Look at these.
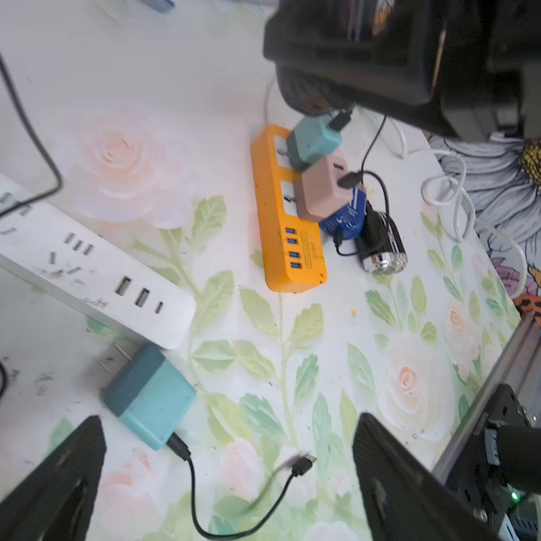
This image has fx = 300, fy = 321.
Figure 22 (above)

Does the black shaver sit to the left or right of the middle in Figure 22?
right
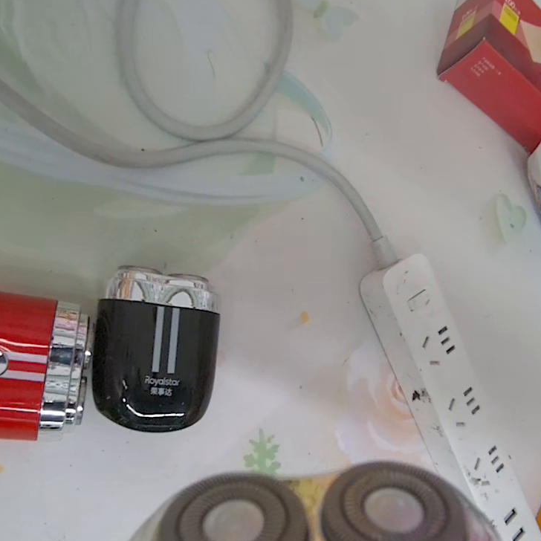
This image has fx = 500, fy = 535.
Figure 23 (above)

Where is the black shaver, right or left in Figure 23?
left
